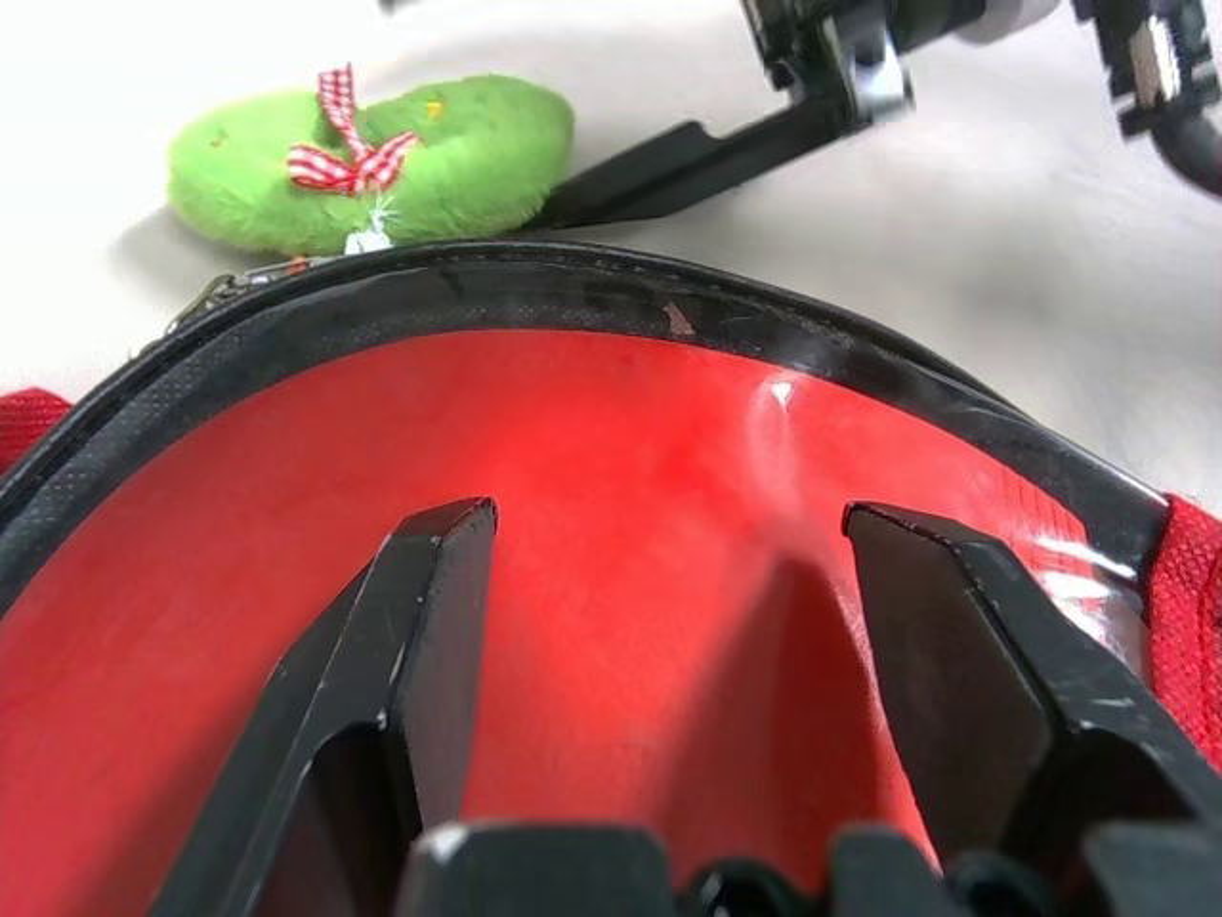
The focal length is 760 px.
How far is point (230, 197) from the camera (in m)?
0.166
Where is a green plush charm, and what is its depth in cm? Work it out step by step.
Pixel: (291, 172)
Edge pixels: (171, 181), (571, 134)
Apparent size = sqrt((571 - 171)^2 + (181 - 134)^2) = 403 px
Real size ≈ 9.2 cm
Distance = focal length * real size / apparent size = 760 * 9.2 / 403 = 17.3 cm
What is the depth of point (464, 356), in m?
0.136
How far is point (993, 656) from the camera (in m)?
0.067
